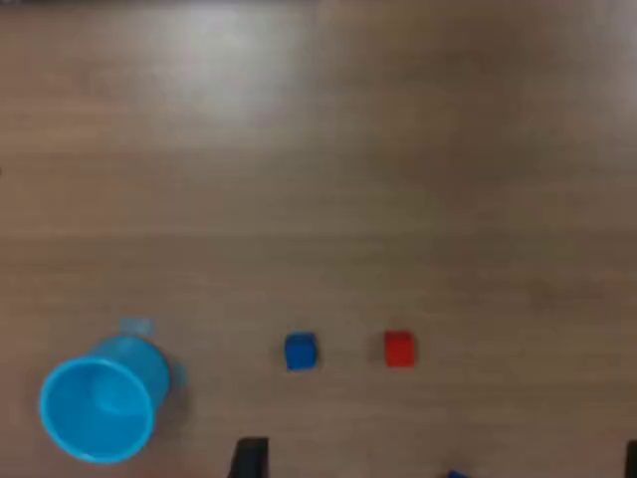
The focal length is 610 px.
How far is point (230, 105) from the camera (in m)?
0.529
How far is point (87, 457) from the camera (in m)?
0.530
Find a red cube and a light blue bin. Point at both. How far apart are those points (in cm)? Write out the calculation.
Red cube: at (399, 341), depth ≈ 54.3 cm
Light blue bin: at (101, 397), depth ≈ 59.2 cm
Difference across the image ≈ 28.9 cm
Depth difference = 59.2 − 54.3 = 4.9 cm
Distance = √(difference across the image² + depth difference²) = √(28.9² + 4.9²) = 29.3 cm
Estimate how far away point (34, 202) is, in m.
0.559
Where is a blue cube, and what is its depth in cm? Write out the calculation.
Location: (300, 343)
Opposite edges: (299, 332), (302, 368)
Size in the image = √((302 − 299)² + (368 − 332)²) = 36 px
Physical size ≈ 3.5 cm
Depth = focal length × physical size / size in the image = 610 × 3.5 / 36 = 59.3 cm
